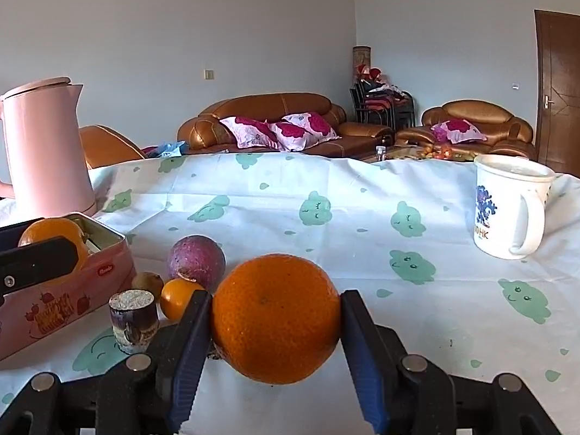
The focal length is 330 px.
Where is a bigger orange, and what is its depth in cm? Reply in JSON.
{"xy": [276, 317], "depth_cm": 10.0}
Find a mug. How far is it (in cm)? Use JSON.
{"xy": [512, 184], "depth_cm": 26.7}
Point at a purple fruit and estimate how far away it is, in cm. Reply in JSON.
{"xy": [195, 258], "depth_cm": 26.6}
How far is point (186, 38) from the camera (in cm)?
266.1
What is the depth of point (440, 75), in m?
3.617
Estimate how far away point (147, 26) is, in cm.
237.9
